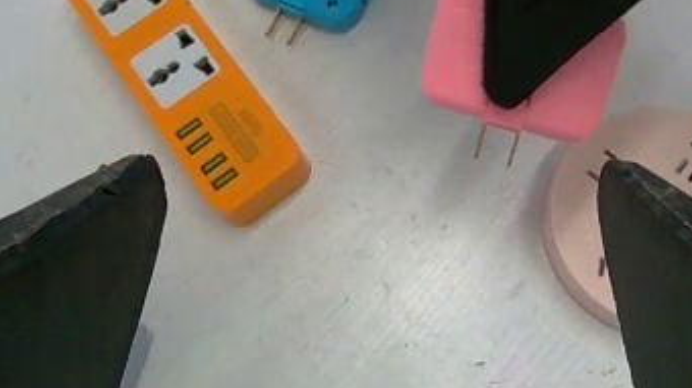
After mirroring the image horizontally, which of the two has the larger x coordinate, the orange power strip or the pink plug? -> The orange power strip.
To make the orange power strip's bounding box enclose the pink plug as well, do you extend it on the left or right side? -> Right.
